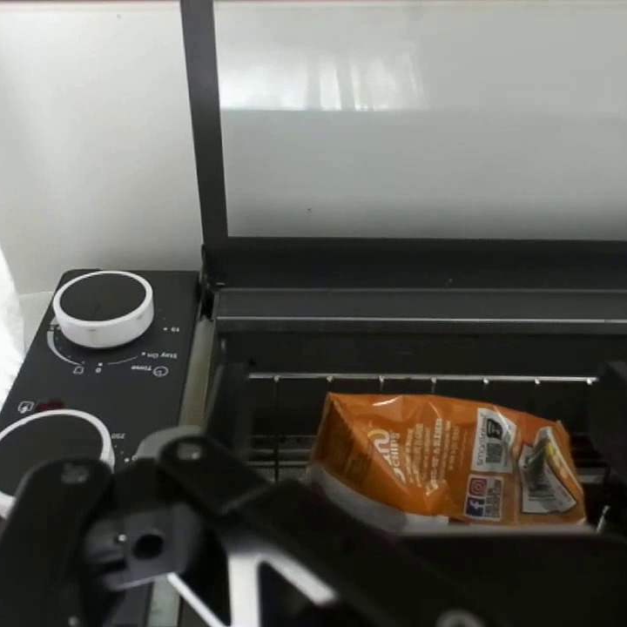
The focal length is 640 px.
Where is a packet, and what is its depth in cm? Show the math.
Location: (436, 453)
Edges: (315, 440), (577, 477)
Size in the image = √((577 - 315)² + (477 - 440)²) = 265 px
Actual size ≈ 11.7 cm
Distance from the camera = focal length × actual size / size in the image = 640 × 11.7 / 265 = 28.3 cm
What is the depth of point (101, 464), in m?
0.112
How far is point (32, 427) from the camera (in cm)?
22.7
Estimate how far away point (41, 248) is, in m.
0.352
